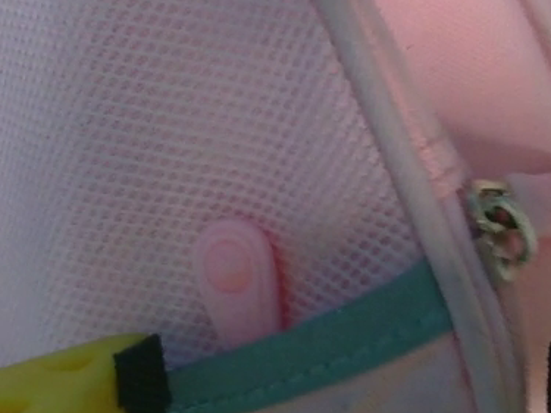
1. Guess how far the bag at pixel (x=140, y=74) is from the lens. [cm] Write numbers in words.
Nine centimetres
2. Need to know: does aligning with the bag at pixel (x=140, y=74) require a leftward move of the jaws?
Yes
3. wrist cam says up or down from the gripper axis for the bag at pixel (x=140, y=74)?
Up
